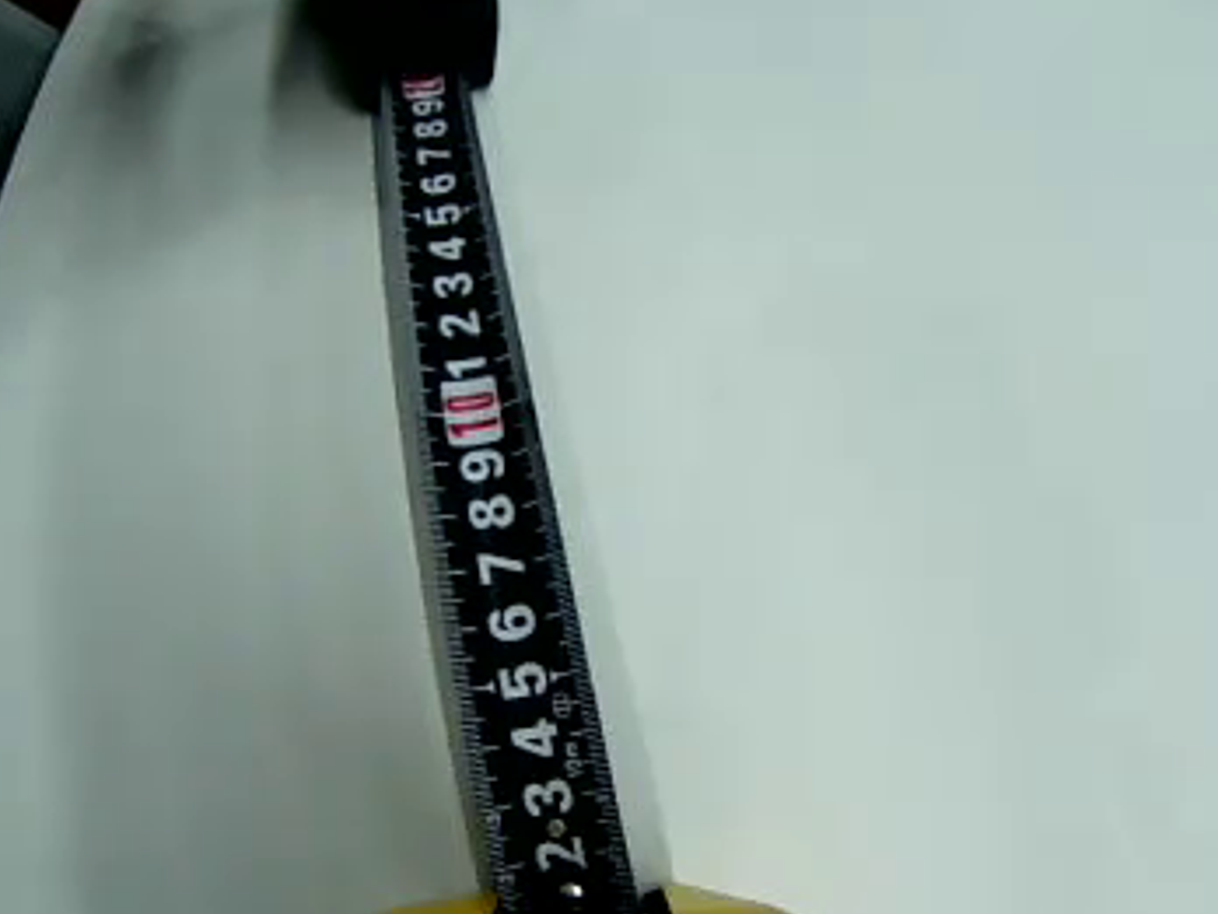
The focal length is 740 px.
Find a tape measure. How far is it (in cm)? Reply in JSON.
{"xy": [498, 572], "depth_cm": 12.8}
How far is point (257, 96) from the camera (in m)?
0.181
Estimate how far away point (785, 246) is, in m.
0.158
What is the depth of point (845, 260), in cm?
15.7
